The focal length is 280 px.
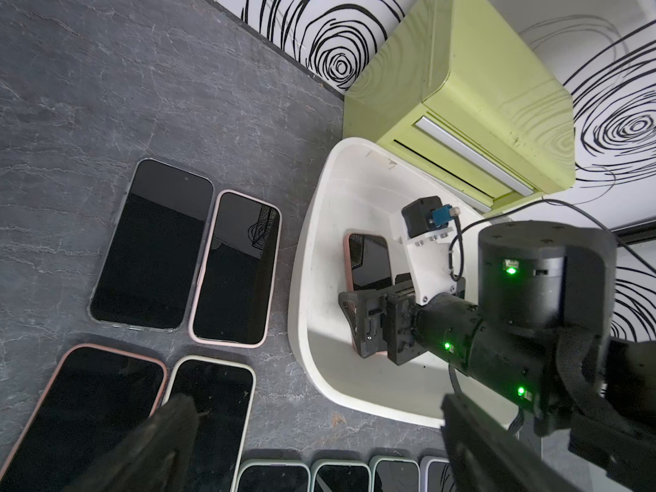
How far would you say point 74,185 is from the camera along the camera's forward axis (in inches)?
9.17

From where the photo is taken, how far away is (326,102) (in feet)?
1.43

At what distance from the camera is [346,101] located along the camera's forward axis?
452 mm

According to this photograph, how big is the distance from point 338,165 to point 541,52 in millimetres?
342

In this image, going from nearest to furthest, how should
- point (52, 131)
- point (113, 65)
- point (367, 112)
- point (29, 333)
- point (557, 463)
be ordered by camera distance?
point (29, 333) → point (52, 131) → point (113, 65) → point (367, 112) → point (557, 463)

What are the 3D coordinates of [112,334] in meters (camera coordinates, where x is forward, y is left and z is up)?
(0.222, 0.181, -0.069)

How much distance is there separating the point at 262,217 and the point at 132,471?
0.867 ft

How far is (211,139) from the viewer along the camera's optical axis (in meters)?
0.31

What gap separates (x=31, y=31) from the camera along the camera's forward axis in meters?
0.25

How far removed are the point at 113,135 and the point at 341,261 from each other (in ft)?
0.91

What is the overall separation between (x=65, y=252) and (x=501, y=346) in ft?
1.14

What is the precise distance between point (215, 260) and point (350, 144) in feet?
0.63

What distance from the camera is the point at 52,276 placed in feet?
0.69

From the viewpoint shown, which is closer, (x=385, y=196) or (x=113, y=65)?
(x=113, y=65)

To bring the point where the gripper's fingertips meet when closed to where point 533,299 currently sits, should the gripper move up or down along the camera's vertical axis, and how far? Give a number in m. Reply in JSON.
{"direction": "up", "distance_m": 0.020}

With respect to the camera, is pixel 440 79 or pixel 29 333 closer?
pixel 29 333

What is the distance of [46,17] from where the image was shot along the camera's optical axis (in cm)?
25.6

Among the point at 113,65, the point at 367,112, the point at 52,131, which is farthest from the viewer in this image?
the point at 367,112

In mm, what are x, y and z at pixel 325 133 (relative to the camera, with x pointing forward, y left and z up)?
(417, 5, 159)

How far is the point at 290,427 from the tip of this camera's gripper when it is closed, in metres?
0.23

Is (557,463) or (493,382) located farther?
(557,463)

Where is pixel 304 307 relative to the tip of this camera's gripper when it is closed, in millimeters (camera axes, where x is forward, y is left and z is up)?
(140, 16, 2)

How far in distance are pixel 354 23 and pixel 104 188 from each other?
388 millimetres

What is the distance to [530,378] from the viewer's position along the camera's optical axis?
18.1 centimetres

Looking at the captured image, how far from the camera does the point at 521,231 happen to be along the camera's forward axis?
0.19 meters

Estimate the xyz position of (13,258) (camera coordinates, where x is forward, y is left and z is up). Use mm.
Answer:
(201, 243, -9)

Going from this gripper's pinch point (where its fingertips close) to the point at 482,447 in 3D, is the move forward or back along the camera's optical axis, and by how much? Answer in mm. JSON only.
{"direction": "back", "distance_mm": 22}
